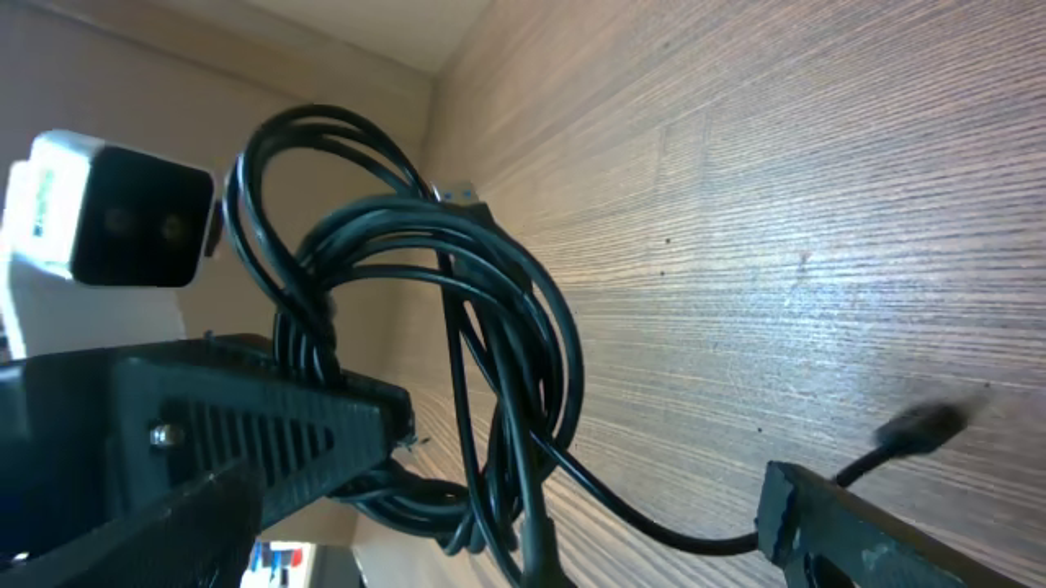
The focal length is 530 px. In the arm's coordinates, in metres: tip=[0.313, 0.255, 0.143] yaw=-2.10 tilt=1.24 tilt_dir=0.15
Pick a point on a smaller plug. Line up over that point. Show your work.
Smaller plug: pixel (920, 428)
Where the gripper would land: (954, 501)
Offset right in the image ≈ -0.004 m
Offset up in the image ≈ 0.023 m
Image right, in the arm's axes = (cos(yaw), sin(yaw)) = (cos(-2.10), sin(-2.10)) = (-0.505, -0.863)
Image up, in the arm's axes = (-sin(yaw), cos(yaw)) = (0.863, -0.505)
Move = offset right × image right + offset up × image up = -0.004 × (-0.505, -0.863) + 0.023 × (0.863, -0.505) = (0.022, -0.008) m
New position = tip + move = (0.313, 0.255) + (0.022, -0.008) = (0.335, 0.247) m
Distance to move = √(0.022² + (-0.008)²) = 0.023 m
Lined up before moving (within 0.02 m)? 0.023 ≥ 0.02, so no
